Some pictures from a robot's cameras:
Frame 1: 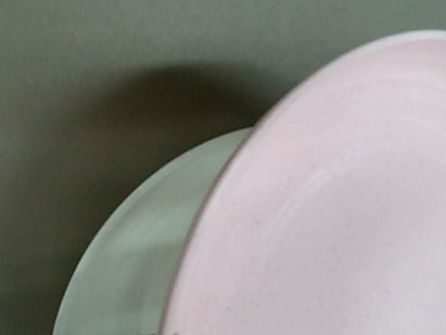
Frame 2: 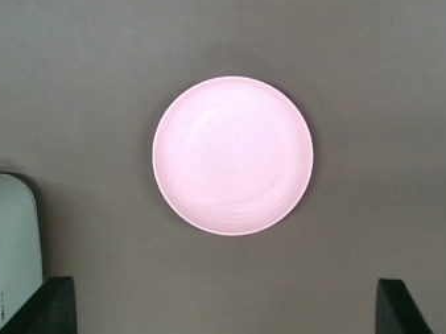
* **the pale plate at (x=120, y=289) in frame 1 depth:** 219 millimetres.
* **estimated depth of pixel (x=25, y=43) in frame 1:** 205 millimetres.
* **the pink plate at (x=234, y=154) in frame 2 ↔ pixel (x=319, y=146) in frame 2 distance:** 110 millimetres.
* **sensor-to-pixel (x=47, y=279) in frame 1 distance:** 223 millimetres.
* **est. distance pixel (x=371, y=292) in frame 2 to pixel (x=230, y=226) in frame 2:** 207 millimetres.
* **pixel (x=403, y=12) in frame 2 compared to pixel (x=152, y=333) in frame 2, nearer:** Pixel (x=403, y=12) in frame 2.
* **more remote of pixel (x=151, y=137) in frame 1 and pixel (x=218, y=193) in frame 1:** Pixel (x=151, y=137) in frame 1.
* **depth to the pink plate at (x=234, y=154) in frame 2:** 652 millimetres.
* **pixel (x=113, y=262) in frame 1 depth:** 222 millimetres.
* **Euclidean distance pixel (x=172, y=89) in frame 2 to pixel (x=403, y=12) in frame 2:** 306 millimetres.
